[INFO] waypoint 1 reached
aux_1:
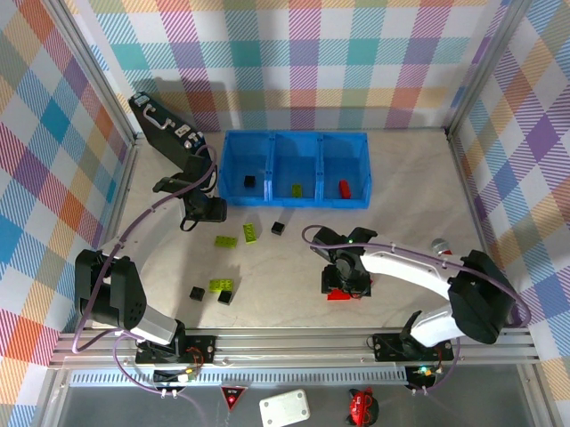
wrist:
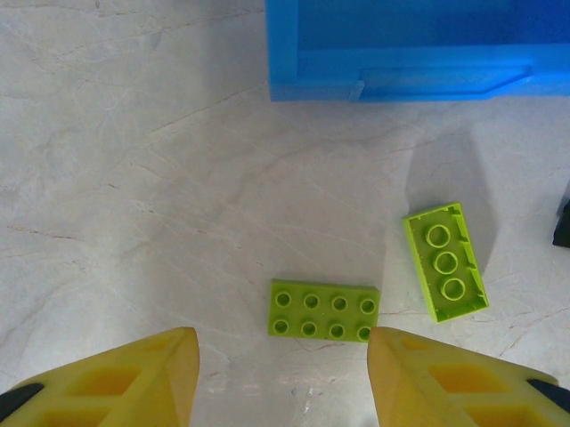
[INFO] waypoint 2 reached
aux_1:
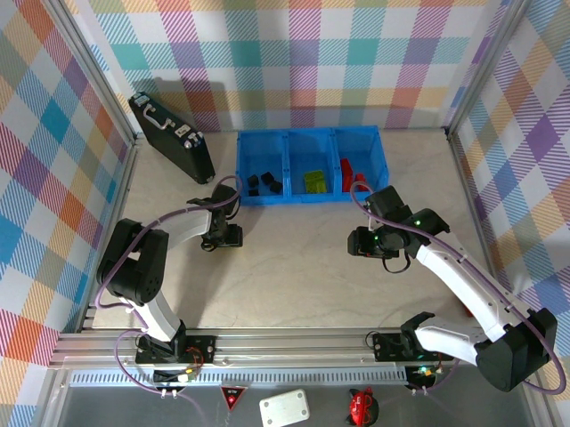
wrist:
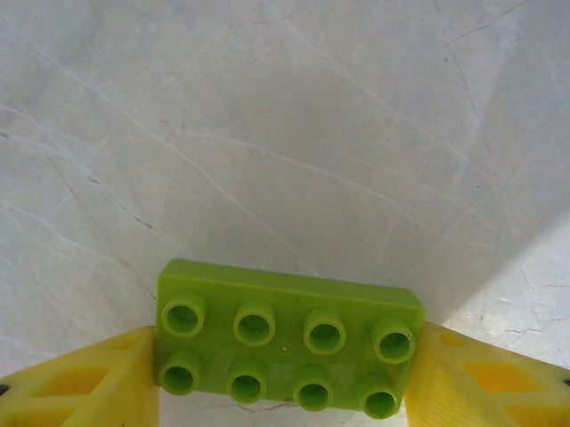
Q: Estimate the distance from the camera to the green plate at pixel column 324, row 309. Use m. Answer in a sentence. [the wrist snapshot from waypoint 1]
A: The depth of the green plate at pixel column 324, row 309 is 0.200 meters.
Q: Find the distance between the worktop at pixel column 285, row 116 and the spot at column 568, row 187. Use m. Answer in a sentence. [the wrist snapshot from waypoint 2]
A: The actual distance between the worktop at pixel column 285, row 116 and the spot at column 568, row 187 is close to 0.070 meters.
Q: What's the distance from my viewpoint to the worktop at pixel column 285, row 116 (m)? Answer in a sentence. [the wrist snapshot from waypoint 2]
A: The distance between the lens and the worktop at pixel column 285, row 116 is 0.080 meters.
